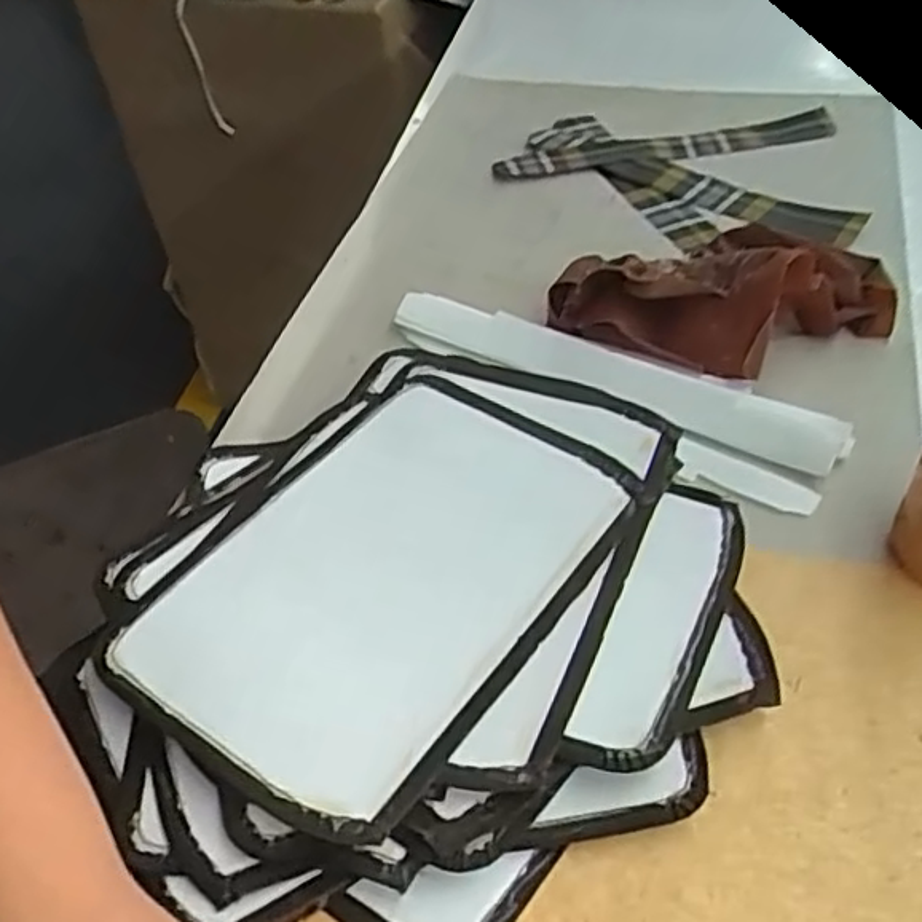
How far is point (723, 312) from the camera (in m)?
0.515
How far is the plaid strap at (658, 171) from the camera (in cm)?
69.8
